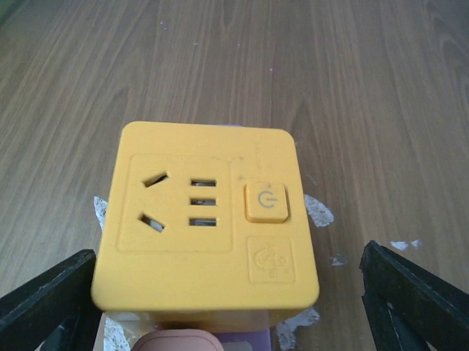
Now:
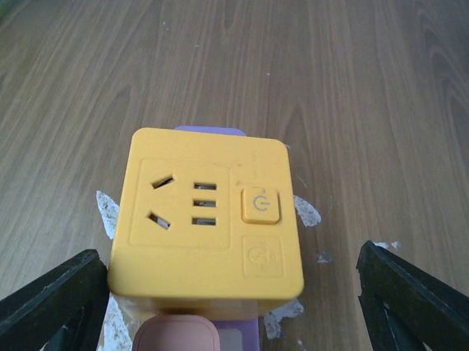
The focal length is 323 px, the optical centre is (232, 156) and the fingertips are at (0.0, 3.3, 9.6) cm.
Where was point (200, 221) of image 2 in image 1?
[199, 222]
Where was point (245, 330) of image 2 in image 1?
[255, 343]
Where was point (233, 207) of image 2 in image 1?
[236, 204]
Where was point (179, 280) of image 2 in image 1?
[175, 289]
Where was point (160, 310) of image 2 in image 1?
[159, 324]
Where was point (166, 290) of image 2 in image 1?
[160, 302]
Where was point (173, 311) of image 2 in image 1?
[173, 324]
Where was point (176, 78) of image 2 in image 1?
[175, 77]
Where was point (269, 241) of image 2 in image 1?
[278, 242]
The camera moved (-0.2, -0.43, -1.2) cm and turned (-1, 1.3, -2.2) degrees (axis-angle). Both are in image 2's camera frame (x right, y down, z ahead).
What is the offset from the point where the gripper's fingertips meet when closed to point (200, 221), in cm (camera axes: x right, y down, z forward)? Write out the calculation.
Same point in image 1: (199, 222)
Lens distortion: small
Corrected for the turn = (199, 222) rotated by (1, -1.3, 2.2) degrees = (189, 215)
Disparity in x = 189 - 200 = -11 px
Pixels from centre = 189 - 232 = -43 px
Depth = (focal length * move right - pixels from centre * move ahead) / disparity = (323 * (-0.2) - (-43) * (-1.2)) / (-11) = (-64.6 - 51.6) / (-11) = -116.2 / (-11) = 10.6 cm
Right of the camera = (x - centre x) * depth / focal length = (200 - 232) * 10.6 / 323 = -1.1 cm
Down from the camera = (y - centre y) * depth / focal length = (221 - 156) * 10.6 / 323 = 2.1 cm
From the fingertips = (right, down, depth) - fingertips = (-1.1, 2.1, 10.6) - (0.0, 3.3, 9.6) = (-1.1, -1.2, 1.0) cm
Is that point where the fingertips would close? maybe
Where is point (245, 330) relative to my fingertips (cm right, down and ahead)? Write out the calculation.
Same point in image 1: (255, 343)
Lens distortion: small
Corrected for the turn = (255, 343) rotated by (1, -1.3, 2.2) degrees = (240, 336)
Disparity in y = 336 - 330 = 6 px, too small to triangulate
Estimated depth ≈ 13.4 cm
Right of the camera = (x - centre x) * depth / focal length = (245 - 232) * 13.4 / 323 = 0.5 cm
Down from the camera = (y - centre y) * depth / focal length = (330 - 156) * 13.4 / 323 = 7.2 cm
From the fingertips = (right, down, depth) - fingertips = (0.5, 7.2, 13.4) - (0.0, 3.3, 9.6) = (0.5, 3.9, 3.8) cm
Is that point where the fingertips would close? no
